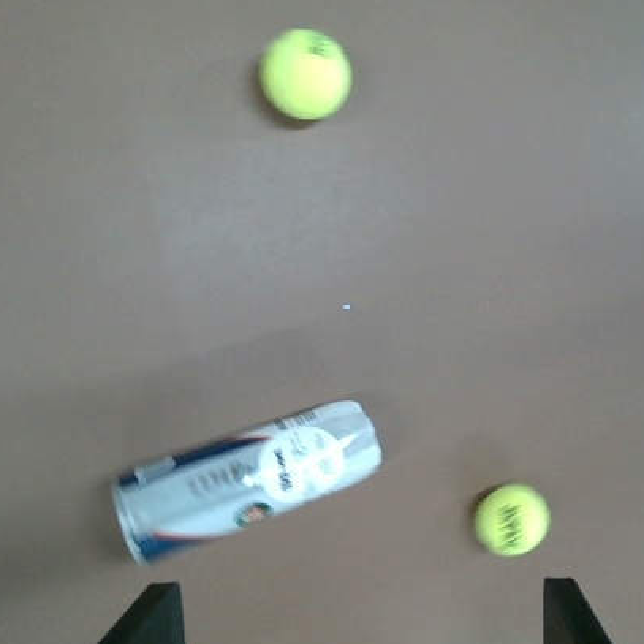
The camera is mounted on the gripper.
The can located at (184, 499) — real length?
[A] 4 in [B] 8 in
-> [B] 8 in
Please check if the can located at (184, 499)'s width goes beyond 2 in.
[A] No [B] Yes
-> [B] Yes
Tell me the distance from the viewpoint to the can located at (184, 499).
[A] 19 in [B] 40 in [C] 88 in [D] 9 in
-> [A] 19 in
